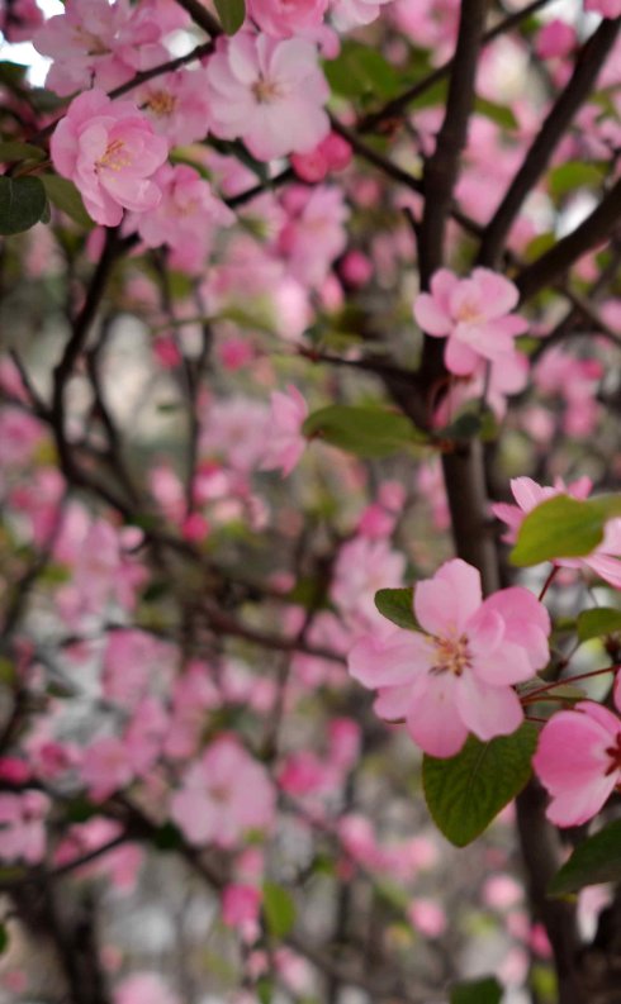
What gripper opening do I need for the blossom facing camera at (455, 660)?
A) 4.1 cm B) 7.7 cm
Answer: A
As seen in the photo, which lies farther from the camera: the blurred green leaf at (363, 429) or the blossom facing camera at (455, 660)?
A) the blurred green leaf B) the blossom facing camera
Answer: A
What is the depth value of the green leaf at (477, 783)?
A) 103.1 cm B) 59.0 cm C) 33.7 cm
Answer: C
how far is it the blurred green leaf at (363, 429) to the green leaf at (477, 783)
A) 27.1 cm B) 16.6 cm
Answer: B
